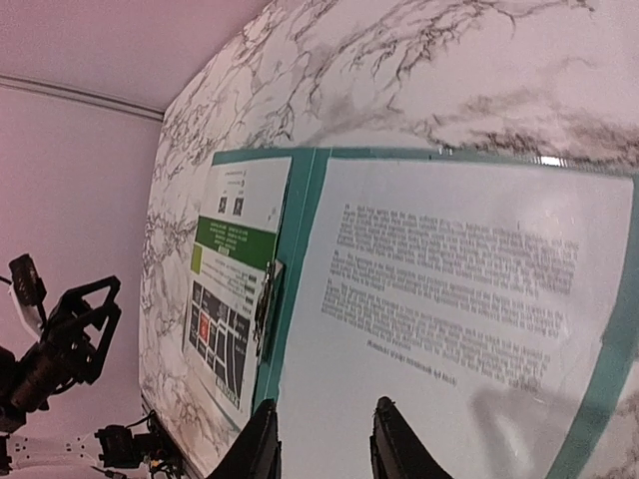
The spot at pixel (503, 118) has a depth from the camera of 0.166 m.
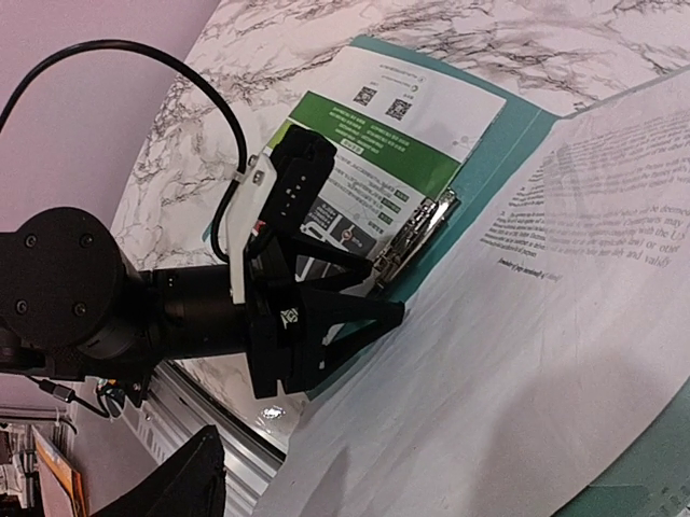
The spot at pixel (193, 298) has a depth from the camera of 0.191 m.
